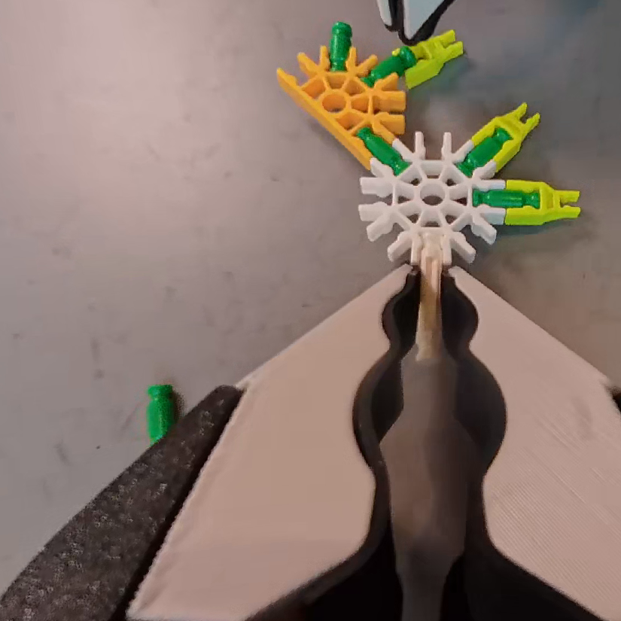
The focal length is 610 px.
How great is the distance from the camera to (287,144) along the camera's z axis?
18.3 centimetres

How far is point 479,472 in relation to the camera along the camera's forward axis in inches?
5.51

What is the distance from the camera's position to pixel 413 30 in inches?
6.32

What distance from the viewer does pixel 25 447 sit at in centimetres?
17.4

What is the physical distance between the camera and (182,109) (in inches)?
7.70

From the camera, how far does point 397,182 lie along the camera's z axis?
15.7 centimetres

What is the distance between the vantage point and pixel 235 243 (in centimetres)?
17.7

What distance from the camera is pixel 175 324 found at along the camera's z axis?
17.4cm

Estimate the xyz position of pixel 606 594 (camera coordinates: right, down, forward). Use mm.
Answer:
(32, 31, 60)

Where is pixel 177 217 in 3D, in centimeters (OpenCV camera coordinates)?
(-3.5, -2.6, 18.5)

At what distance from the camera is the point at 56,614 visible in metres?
0.070

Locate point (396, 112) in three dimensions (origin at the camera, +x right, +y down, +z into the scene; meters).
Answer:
(0.025, -0.055, 0.171)
